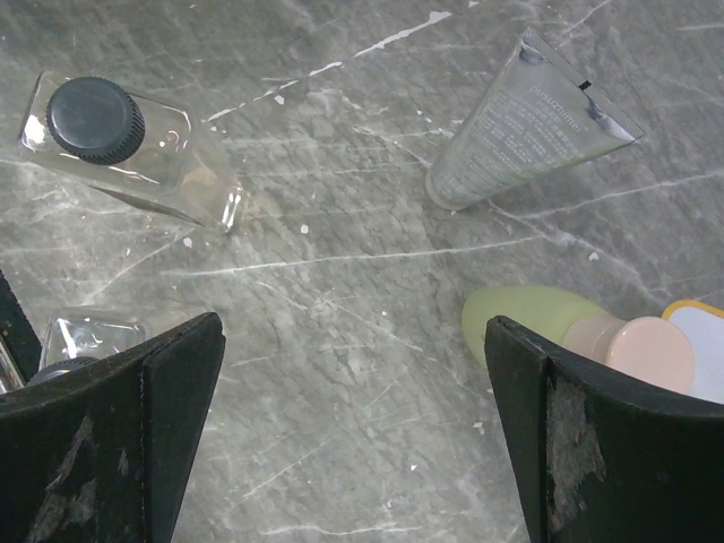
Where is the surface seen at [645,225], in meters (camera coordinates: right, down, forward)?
(0.263, -0.041, 0.421)

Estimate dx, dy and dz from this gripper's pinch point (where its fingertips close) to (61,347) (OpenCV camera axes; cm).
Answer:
(-13.2, 1.8, 4.4)

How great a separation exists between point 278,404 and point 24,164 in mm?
277

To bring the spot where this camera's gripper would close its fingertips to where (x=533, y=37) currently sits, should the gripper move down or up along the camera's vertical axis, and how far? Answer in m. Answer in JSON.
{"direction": "up", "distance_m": 0.122}

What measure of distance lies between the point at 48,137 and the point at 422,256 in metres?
0.274

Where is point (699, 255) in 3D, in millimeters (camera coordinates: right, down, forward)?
(321, -13, 429)

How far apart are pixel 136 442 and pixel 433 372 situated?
316 millimetres

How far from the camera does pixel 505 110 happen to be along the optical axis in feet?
0.796

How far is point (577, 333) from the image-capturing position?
247mm

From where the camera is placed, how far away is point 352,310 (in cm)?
37.7

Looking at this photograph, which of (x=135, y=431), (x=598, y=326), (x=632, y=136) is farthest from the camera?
(x=598, y=326)

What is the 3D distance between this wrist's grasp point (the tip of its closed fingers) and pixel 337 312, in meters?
0.228

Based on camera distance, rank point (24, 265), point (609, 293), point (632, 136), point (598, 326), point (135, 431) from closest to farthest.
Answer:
point (135, 431)
point (632, 136)
point (598, 326)
point (24, 265)
point (609, 293)

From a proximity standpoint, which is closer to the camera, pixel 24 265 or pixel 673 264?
pixel 24 265

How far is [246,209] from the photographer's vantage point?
0.369 metres

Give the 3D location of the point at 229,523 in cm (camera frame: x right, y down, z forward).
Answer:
(-11.4, 20.6, 35.6)

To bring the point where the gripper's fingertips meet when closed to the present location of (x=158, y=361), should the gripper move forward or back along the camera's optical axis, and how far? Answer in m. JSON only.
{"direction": "back", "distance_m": 0.049}

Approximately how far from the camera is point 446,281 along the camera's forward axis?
15.37 inches

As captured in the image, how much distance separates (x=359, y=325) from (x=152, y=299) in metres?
0.169

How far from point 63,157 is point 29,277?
0.203 metres

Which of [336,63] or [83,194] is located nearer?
[83,194]

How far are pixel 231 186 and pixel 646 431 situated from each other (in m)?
0.295

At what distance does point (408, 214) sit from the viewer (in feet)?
1.274

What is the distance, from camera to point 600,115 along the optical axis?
0.210 meters

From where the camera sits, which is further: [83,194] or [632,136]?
[83,194]

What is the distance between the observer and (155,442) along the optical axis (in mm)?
99

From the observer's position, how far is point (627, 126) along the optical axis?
206 mm
